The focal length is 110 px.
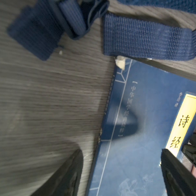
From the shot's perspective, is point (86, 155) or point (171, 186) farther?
point (86, 155)

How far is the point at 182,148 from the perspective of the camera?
0.416 ft

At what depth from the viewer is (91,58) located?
77 mm

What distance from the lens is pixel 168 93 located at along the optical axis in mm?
93

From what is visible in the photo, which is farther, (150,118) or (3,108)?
(150,118)

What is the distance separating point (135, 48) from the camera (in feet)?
0.259

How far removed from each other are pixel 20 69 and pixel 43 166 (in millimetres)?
65

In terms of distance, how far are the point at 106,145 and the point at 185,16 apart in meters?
0.128

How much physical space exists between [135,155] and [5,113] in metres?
0.103

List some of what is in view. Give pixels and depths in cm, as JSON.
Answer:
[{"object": "navy book", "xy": [143, 118], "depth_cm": 9.4}]

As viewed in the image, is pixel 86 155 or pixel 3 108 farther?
pixel 86 155

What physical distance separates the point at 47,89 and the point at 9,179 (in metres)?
0.062

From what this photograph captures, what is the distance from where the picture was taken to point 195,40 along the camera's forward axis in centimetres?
8.8

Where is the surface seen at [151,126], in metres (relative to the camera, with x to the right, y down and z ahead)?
(0.052, 0.026, 0.099)

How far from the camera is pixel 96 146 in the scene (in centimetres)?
9.8

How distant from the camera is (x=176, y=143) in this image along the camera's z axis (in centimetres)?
11.8

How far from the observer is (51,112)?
0.081 m

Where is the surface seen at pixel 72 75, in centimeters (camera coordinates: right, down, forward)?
(-1.6, -1.4, 7.7)
